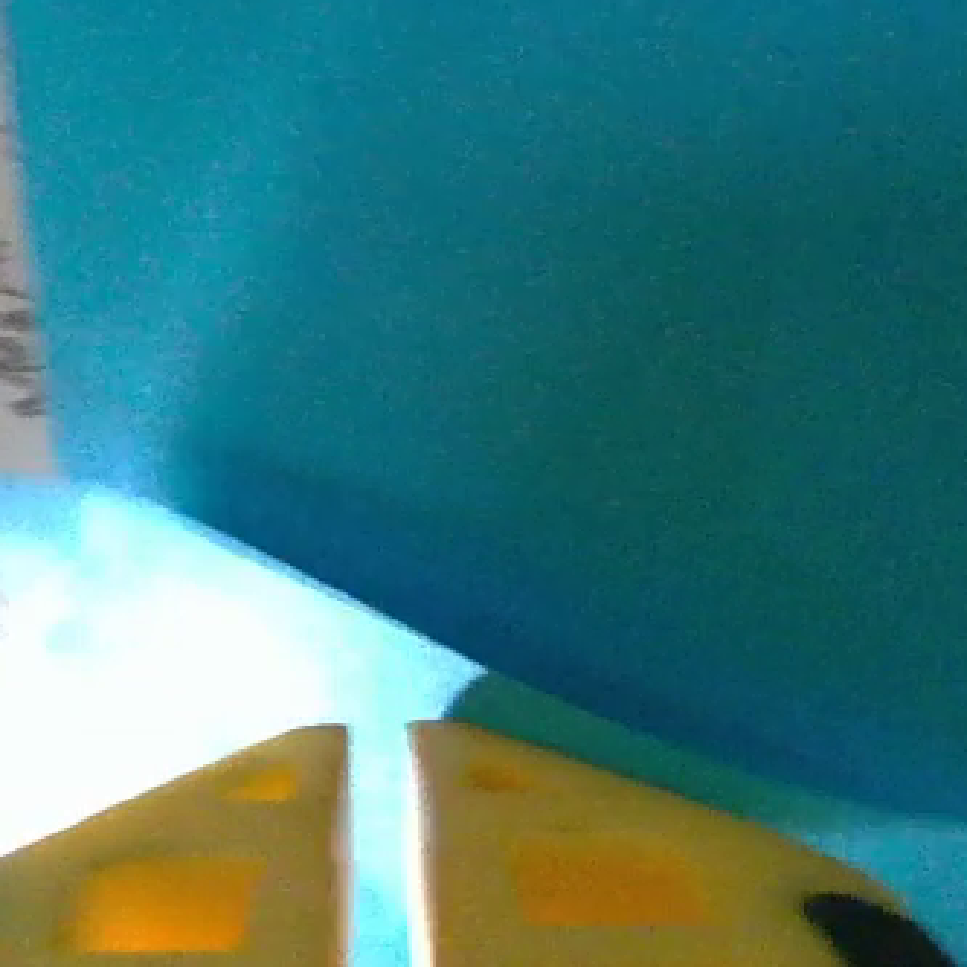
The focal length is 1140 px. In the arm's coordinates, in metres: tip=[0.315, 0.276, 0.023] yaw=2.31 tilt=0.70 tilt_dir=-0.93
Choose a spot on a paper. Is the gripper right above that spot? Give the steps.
Paper: at (651, 172)
Going straight down, the gripper lands at: (457, 710)
Error right in the image ≈ 0.015 m
Error up in the image ≈ 0.050 m
Image right, in the arm's axes = (cos(yaw), sin(yaw)) = (cos(2.31), sin(2.31)) = (-0.674, 0.739)
Image up, in the arm's axes = (-sin(yaw), cos(yaw)) = (-0.739, -0.674)
Move = error right · image right + error up · image up = 0.015 · (-0.674, 0.739) + 0.050 · (-0.739, -0.674) = (-0.047, -0.023) m
Goal = tip + move = (0.315, 0.276) + (-0.047, -0.023) = (0.268, 0.253) m
Length of the move = √((-0.047)² + (-0.023)²) = 0.052 m
Lined up (within 0.02 m)? 0.052 ≥ 0.02, so no
